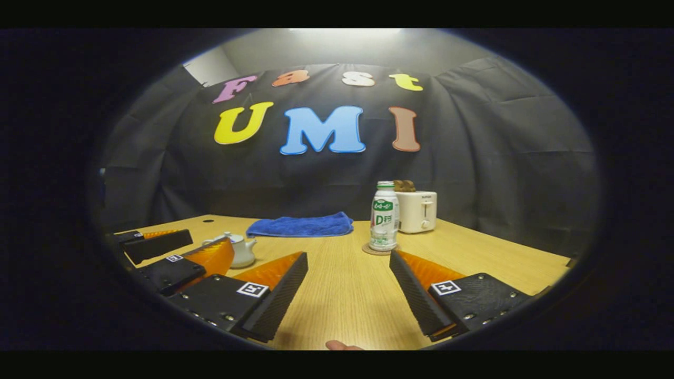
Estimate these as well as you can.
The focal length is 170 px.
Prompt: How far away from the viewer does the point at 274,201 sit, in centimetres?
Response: 72.4 centimetres

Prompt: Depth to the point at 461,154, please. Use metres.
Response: 0.672 metres

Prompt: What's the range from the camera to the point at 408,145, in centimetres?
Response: 70.0 centimetres

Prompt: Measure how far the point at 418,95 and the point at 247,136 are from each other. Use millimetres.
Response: 907 millimetres

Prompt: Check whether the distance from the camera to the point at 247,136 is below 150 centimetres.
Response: yes

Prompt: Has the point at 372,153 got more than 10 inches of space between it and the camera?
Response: yes

